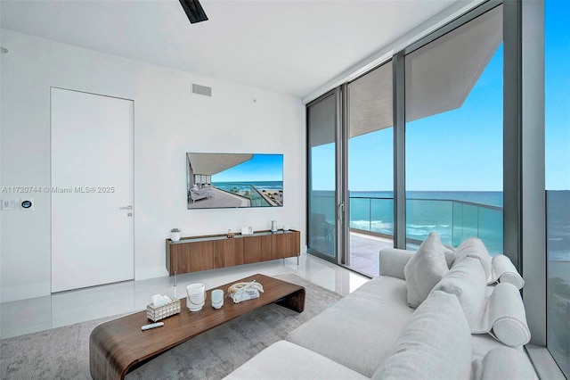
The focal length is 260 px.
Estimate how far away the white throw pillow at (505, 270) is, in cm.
166.9
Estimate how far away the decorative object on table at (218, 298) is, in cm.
202.0
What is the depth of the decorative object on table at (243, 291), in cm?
225.0
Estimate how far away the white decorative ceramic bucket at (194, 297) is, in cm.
196.6
